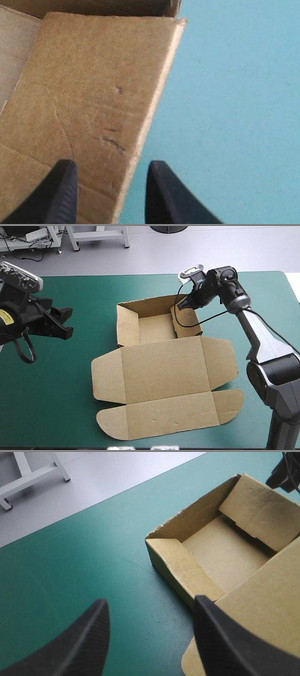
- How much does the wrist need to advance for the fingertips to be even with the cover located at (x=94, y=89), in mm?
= 43
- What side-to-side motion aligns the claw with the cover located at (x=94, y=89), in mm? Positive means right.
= -7
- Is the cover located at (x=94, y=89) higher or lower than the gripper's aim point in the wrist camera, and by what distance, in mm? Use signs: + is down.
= -19
